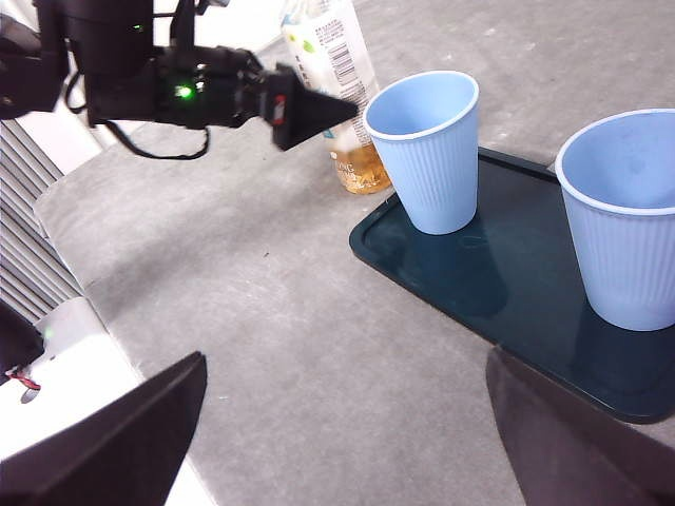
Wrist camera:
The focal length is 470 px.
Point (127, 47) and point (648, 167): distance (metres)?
~0.333 metres
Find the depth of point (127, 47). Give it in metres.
~0.318 metres
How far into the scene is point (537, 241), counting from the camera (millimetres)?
~355 millimetres
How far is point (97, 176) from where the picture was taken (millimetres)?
~707 millimetres
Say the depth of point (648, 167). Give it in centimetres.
~27.3 centimetres
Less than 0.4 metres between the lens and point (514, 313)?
yep
